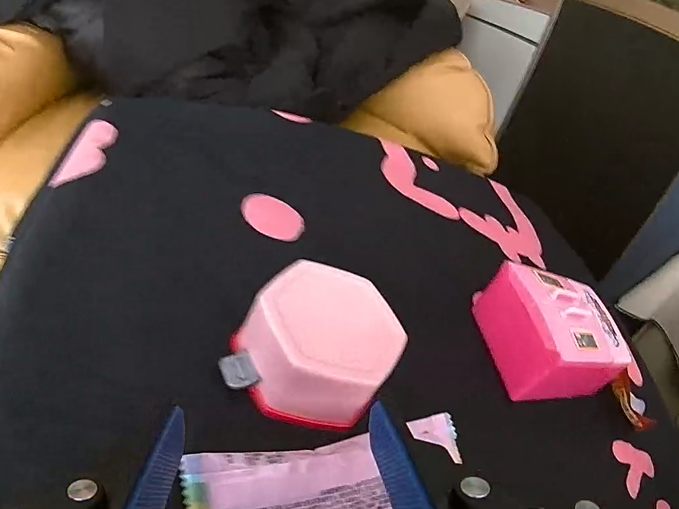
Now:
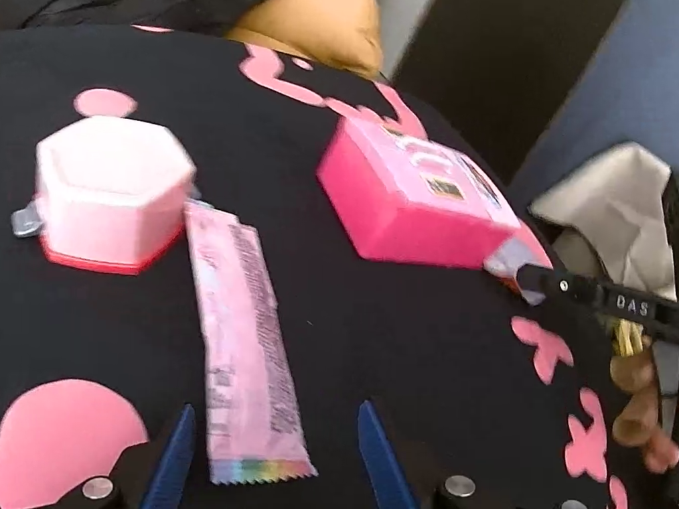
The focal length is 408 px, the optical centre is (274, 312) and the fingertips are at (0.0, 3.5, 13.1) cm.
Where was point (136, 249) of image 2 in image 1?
[352, 411]
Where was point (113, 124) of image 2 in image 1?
[325, 278]
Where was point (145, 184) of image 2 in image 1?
[375, 360]
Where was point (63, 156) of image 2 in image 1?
[289, 317]
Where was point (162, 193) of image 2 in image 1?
[390, 370]
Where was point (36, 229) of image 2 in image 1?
[250, 384]
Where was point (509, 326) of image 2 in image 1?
[610, 449]
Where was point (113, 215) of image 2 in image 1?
[338, 386]
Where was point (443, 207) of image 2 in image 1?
[584, 360]
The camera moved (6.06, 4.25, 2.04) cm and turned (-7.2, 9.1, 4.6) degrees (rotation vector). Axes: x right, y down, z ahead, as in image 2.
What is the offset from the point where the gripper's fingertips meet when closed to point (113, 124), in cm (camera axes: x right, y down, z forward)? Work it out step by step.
In image 1: (325, 278)
Lens distortion: too large to triangulate
Depth by eye ≈ 15.2 cm
Right of the camera ≈ -6.9 cm
Down from the camera ≈ -8.1 cm
From the fingertips = (right, down, depth) − fingertips = (-6.9, -8.1, 15.2) − (0.0, 3.5, 13.1) = (-6.9, -11.6, 2.1) cm
Between the fingers? no
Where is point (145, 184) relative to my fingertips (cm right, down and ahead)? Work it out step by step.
In image 1: (375, 360)
Lens distortion: small
Corrected for the turn = (375, 360) rotated by (7.2, -9.1, -4.6) degrees = (309, 302)
Shift in x = 309 − 145 = 164 px
Pixels from centre = 309 − 274 = 35 px
Depth = (focal length × move right − pixels from centre × move ahead) / shift = (408 × 6.06 − 35 × 2.04) / 164 = (2472.48 − 71.4) / 164 = 2401.08 / 164 = 14.6 cm
Right of the camera ≈ -5.0 cm
Down from the camera ≈ -4.9 cm
From the fingertips = (right, down, depth) − fingertips = (-5.0, -4.9, 14.6) − (0.0, 3.5, 13.1) = (-5.0, -8.4, 1.5) cm
Between the fingers? no
